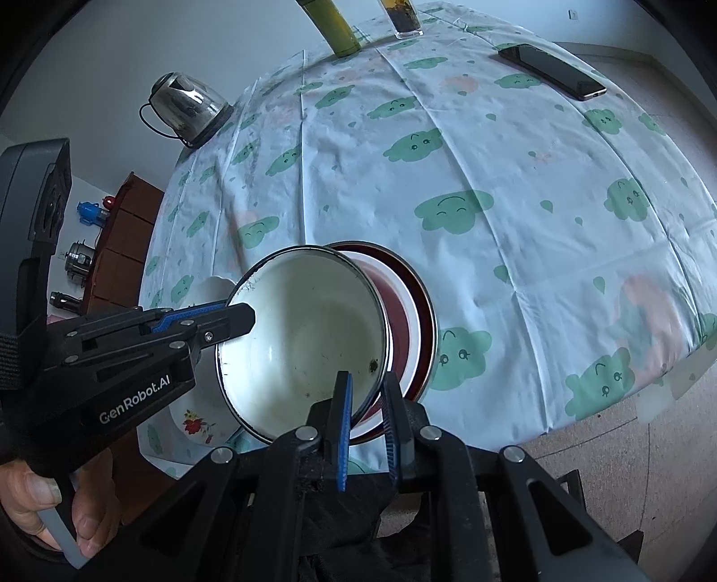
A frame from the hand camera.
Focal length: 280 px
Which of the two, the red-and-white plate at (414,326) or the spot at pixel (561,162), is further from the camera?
The spot at pixel (561,162).

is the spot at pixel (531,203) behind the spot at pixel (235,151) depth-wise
No.

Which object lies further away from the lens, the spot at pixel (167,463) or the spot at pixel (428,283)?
The spot at pixel (167,463).

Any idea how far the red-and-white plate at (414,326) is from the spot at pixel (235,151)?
499 mm.

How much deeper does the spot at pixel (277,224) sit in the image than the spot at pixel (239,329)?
154 mm.

